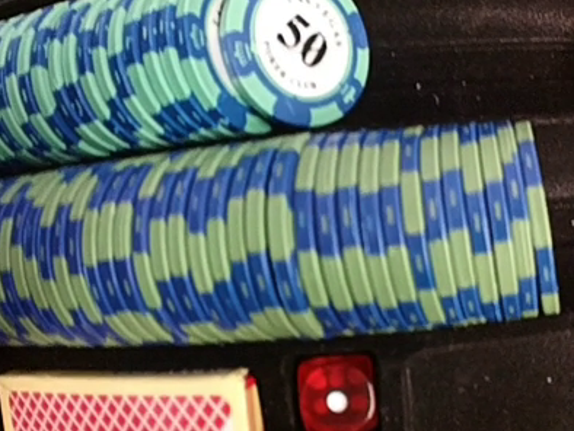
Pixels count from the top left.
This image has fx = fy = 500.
Find the distance between the point at (x=383, y=165) and the camera.
[a] 2.4 centimeters
[b] 1.3 centimeters
[c] 8.3 centimeters
[d] 4.5 centimeters
[c]
Find the distance between the point at (x=477, y=117) and the camera.
[a] 6.0 centimeters
[b] 11.5 centimeters
[c] 22.0 centimeters
[b]
Find the distance between the point at (x=429, y=159) and the camera.
[a] 8.2 centimeters
[b] 5.5 centimeters
[c] 12.4 centimeters
[d] 18.6 centimeters
[a]
Find the distance between the point at (x=144, y=140) and the camera.
[a] 10.6 centimeters
[b] 20.5 centimeters
[a]
Find the distance between the point at (x=213, y=254) and the camera.
[a] 8.3 centimeters
[b] 15.2 centimeters
[a]
